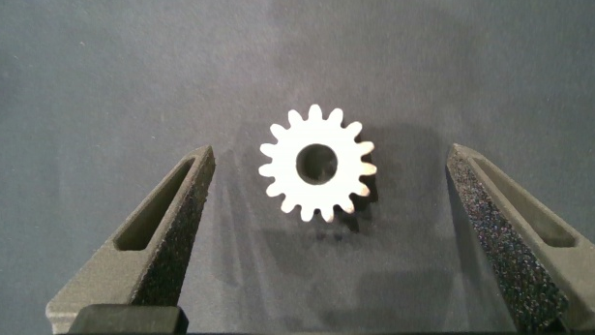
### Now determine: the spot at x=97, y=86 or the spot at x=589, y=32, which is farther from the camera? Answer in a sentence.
The spot at x=97, y=86 is further away.

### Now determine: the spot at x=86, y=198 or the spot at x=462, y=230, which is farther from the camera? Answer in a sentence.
The spot at x=86, y=198 is further away.

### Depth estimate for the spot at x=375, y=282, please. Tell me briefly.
Maybe 0.135 metres.

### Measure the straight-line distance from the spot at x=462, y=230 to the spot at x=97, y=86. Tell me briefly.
0.179 metres or so.

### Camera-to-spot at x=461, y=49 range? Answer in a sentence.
That's 0.128 metres.

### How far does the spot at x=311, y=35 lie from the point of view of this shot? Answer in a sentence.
I'd say 0.137 metres.

